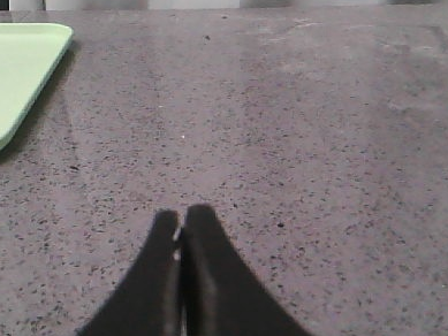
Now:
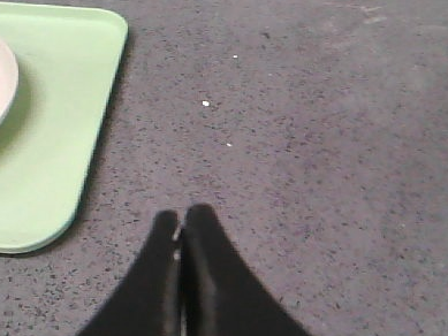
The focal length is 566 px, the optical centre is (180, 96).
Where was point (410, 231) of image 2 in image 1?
[352, 138]
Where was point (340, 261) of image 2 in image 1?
[284, 160]
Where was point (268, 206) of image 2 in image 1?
[212, 132]
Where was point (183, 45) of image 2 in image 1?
[128, 46]
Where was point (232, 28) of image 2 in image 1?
[174, 35]
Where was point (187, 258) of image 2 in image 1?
on the gripper
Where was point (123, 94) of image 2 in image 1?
[68, 75]
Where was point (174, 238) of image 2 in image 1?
on the gripper
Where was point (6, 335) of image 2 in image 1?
out of view
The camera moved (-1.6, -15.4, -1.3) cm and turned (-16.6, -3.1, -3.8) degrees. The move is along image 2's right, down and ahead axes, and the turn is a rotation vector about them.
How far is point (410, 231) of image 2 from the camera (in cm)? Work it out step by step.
In image 1: (352, 138)
Lens distortion: small
Corrected for the turn = (352, 138) rotated by (16.6, 3.1, 3.8) degrees = (392, -16)
Shift in y = -16 − 231 = -247 px
Pixels from centre = -16 − 96 = -112 px
Depth = (focal length × move down − pixels from centre × move ahead) ÷ shift = (566 × (-15.4) − (-112) × (-1.3)) ÷ (-247) = (-8716.4 − 145.6) ÷ (-247) = -8862 ÷ (-247) = 35.9 cm
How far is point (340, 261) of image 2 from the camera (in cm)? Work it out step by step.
In image 1: (284, 160)
Lens distortion: small
Corrected for the turn = (284, 160) rotated by (16.6, 3.1, 3.8) degrees = (318, 3)
Shift in y = 3 − 261 = -258 px
Pixels from centre = 3 − 96 = -93 px
Depth = (focal length × move down − pixels from centre × move ahead) ÷ shift = (566 × (-15.4) − (-93) × (-1.3)) ÷ (-258) = (-8716.4 − 120.9) ÷ (-258) = -8837.3 ÷ (-258) = 34.3 cm
